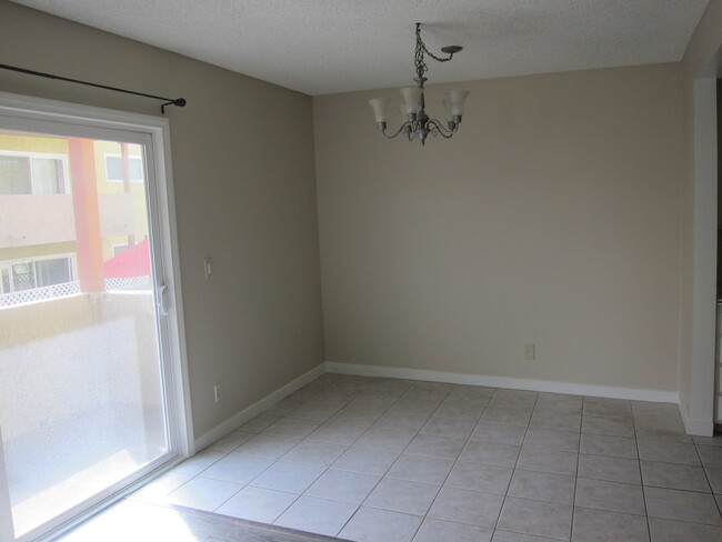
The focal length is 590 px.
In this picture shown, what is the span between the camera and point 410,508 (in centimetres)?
289

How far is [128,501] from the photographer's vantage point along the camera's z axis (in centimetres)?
305

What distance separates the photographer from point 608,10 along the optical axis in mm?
2811

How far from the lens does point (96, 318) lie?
2.99 meters

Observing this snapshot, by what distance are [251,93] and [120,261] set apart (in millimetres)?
1614

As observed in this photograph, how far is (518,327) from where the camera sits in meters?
4.53

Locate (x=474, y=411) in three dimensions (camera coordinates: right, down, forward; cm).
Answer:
(81, 99, 414)

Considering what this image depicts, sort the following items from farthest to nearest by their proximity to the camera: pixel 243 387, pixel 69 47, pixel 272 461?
pixel 243 387 → pixel 272 461 → pixel 69 47

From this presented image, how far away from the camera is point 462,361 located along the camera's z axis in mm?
4738

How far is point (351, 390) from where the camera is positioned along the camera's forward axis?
468 centimetres

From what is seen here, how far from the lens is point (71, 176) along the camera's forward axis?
285 centimetres

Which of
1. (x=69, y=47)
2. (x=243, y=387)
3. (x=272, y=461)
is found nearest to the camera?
(x=69, y=47)

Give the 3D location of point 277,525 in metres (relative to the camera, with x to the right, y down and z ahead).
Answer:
(-0.40, 1.20, 2.76)

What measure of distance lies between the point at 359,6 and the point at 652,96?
2410mm

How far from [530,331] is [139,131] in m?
3.08

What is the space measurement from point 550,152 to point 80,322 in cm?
330

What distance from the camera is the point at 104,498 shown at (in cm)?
304

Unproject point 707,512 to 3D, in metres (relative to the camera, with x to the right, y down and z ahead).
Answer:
(1.62, 1.13, 2.73)

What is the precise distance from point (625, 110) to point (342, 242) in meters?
2.37

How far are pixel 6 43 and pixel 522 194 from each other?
131 inches

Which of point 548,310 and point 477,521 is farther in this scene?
point 548,310

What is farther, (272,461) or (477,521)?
(272,461)

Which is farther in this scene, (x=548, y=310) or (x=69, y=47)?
(x=548, y=310)
